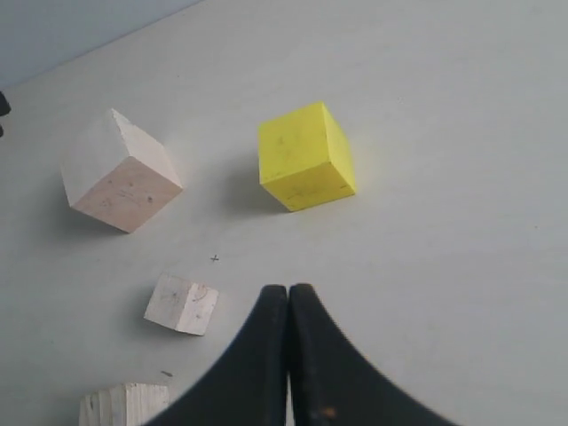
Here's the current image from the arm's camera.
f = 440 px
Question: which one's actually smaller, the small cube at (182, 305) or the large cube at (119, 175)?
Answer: The small cube

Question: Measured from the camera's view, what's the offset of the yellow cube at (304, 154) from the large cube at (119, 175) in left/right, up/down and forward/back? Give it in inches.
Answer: Right by 6.7 inches, up by 0.5 inches, back by 3.0 inches

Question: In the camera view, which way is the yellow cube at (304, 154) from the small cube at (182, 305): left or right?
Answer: Right

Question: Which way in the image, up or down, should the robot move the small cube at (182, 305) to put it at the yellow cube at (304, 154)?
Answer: Up

